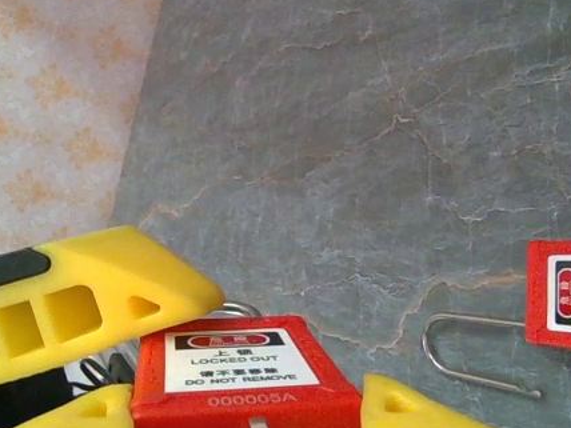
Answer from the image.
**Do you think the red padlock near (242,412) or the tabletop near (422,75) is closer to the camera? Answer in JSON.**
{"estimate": "red padlock"}

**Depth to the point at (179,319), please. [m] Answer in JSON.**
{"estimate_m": 0.108}

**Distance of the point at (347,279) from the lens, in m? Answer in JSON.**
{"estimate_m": 0.305}

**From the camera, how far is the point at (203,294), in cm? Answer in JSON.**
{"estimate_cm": 11.4}

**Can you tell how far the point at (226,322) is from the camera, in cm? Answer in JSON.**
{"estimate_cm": 11.5}

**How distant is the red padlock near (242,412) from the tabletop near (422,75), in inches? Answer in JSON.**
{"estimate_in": 9.6}

